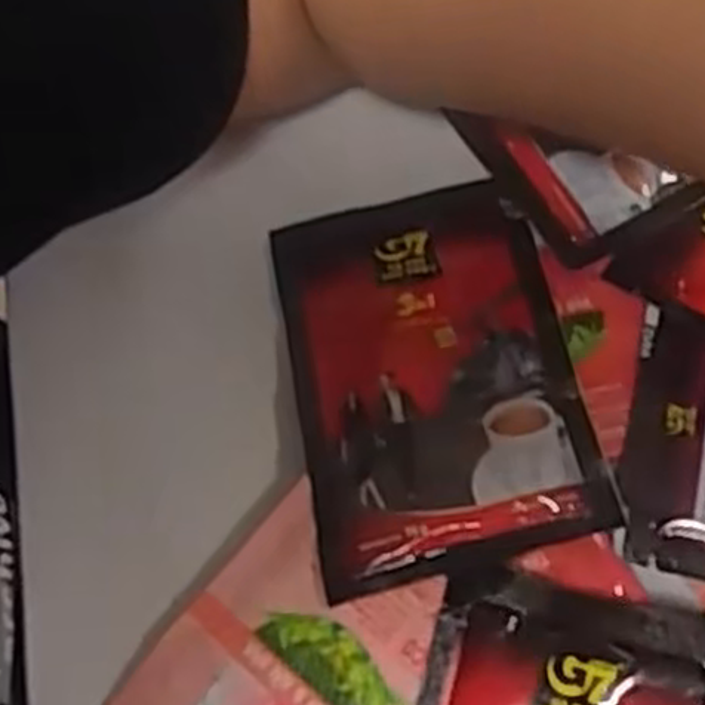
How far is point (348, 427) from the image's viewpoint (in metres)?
0.261

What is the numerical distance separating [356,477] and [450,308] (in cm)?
4.8

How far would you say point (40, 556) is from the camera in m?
0.266

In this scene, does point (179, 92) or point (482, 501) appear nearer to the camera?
point (482, 501)

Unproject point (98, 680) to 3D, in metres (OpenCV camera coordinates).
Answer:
(-0.056, 0.072, 0.257)

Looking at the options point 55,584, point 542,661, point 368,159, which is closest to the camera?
point 542,661

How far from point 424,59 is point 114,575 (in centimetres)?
14.2

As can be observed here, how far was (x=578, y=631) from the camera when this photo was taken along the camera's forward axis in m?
0.239

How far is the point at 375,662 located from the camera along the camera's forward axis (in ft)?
0.802

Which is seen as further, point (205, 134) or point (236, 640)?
point (205, 134)

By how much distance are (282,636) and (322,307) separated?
0.257 ft

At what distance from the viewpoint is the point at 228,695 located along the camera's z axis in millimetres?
247

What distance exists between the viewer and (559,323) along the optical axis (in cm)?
26.9

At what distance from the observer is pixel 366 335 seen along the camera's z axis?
0.269 m

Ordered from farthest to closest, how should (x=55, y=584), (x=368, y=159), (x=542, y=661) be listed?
1. (x=368, y=159)
2. (x=55, y=584)
3. (x=542, y=661)

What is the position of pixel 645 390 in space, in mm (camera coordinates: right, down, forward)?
(71, 9, 261)

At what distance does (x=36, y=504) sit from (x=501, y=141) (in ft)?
0.483

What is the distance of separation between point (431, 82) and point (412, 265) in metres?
0.047

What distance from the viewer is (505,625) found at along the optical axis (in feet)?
0.794

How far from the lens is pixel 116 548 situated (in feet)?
0.875

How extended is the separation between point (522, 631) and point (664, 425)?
0.192 feet

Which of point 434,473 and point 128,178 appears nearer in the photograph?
point 434,473

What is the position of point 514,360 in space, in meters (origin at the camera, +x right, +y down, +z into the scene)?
(0.040, 0.002, 0.262)
